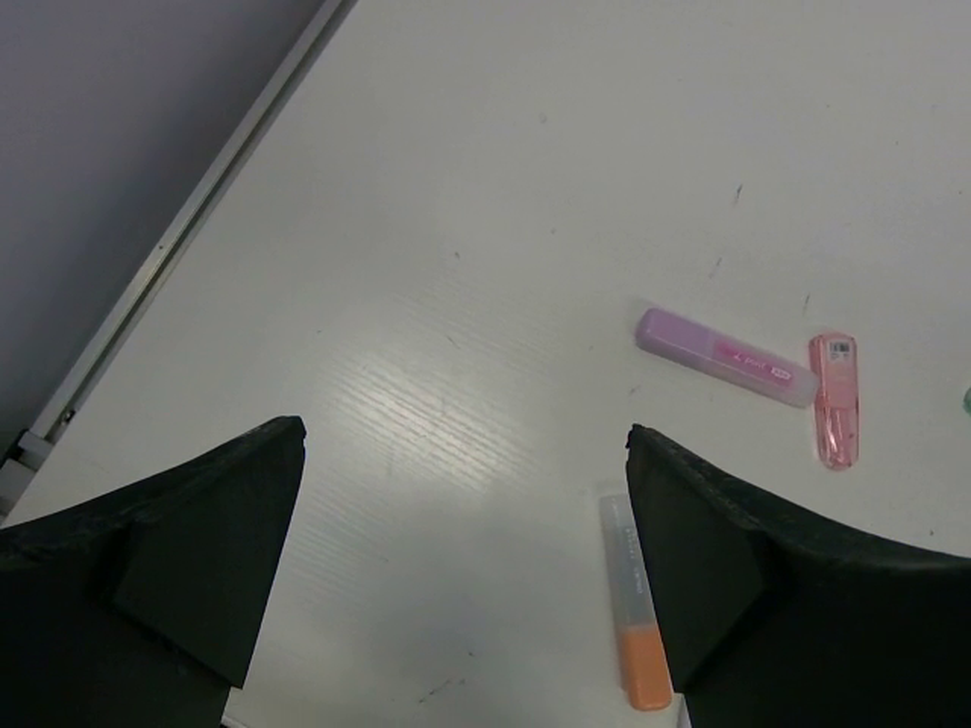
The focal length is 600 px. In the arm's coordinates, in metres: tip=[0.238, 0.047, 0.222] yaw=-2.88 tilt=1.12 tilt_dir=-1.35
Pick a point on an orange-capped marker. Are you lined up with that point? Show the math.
Orange-capped marker: pixel (639, 636)
Where the gripper would land if it went straight down: (445, 479)
Error right in the image ~ 0.111 m
Error up in the image ~ -0.086 m
Image right, in the arm's axes = (cos(yaw), sin(yaw)) = (cos(-2.88), sin(-2.88)) = (-0.966, -0.259)
Image up, in the arm's axes = (-sin(yaw), cos(yaw)) = (0.259, -0.966)
Move = error right * image right + error up * image up = 0.111 * (-0.966, -0.259) + (-0.086) * (0.259, -0.966) = (-0.130, 0.054) m
Goal = tip + move = (0.238, 0.047) + (-0.130, 0.054) = (0.108, 0.101) m
Distance to move = sqrt((-0.130)**2 + 0.054**2) = 0.141 m
Lined up (within 0.02 m)? 0.141 >= 0.02, so no
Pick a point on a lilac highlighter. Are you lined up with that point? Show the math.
Lilac highlighter: pixel (672, 337)
Where the gripper would land if it went straight down: (445, 479)
Error right in the image ~ 0.137 m
Error up in the image ~ 0.087 m
Image right, in the arm's axes = (cos(yaw), sin(yaw)) = (cos(-2.88), sin(-2.88)) = (-0.966, -0.259)
Image up, in the arm's axes = (-sin(yaw), cos(yaw)) = (0.259, -0.966)
Move = error right * image right + error up * image up = 0.137 * (-0.966, -0.259) + 0.087 * (0.259, -0.966) = (-0.110, -0.120) m
Goal = tip + move = (0.238, 0.047) + (-0.110, -0.120) = (0.128, -0.073) m
Distance to move = sqrt((-0.110)**2 + (-0.120)**2) = 0.163 m
Lined up (within 0.02 m)? 0.163 >= 0.02, so no
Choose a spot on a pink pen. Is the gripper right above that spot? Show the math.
Pink pen: pixel (830, 349)
Where the gripper would land if it went straight down: (445, 479)
Error right in the image ~ 0.241 m
Error up in the image ~ 0.083 m
Image right, in the arm's axes = (cos(yaw), sin(yaw)) = (cos(-2.88), sin(-2.88)) = (-0.966, -0.259)
Image up, in the arm's axes = (-sin(yaw), cos(yaw)) = (0.259, -0.966)
Move = error right * image right + error up * image up = 0.241 * (-0.966, -0.259) + 0.083 * (0.259, -0.966) = (-0.211, -0.143) m
Goal = tip + move = (0.238, 0.047) + (-0.211, -0.143) = (0.027, -0.096) m
Distance to move = sqrt((-0.211)**2 + (-0.143)**2) = 0.255 m
Lined up (within 0.02 m)? 0.255 >= 0.02, so no
